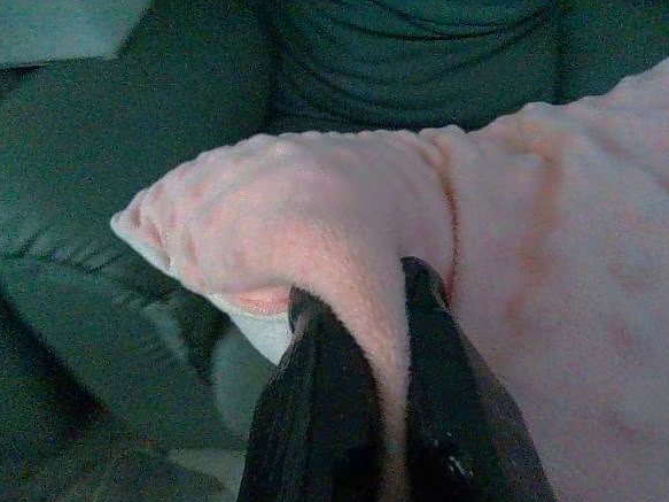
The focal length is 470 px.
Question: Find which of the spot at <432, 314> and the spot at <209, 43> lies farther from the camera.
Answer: the spot at <209, 43>

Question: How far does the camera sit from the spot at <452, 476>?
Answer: 2.2 in

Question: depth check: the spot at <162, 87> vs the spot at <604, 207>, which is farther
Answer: the spot at <162, 87>

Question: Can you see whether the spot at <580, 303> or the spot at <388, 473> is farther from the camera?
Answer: the spot at <580, 303>

